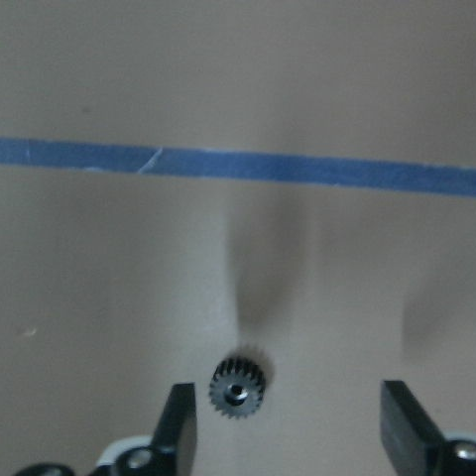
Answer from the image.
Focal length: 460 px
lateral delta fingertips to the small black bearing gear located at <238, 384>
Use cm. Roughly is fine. Just about 2 centimeters left.
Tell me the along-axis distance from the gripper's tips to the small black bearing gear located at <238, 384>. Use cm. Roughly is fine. Approx. 2 centimeters.
